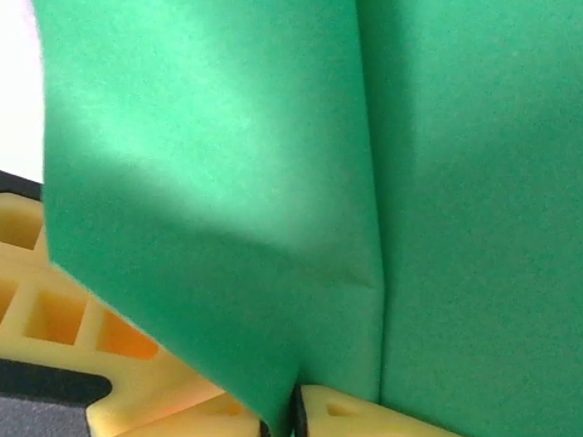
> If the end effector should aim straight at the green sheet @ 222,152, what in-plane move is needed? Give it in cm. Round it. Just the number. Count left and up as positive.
[+1, +5]
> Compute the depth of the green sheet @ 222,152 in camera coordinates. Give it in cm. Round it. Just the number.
6
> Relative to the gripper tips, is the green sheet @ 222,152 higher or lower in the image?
higher
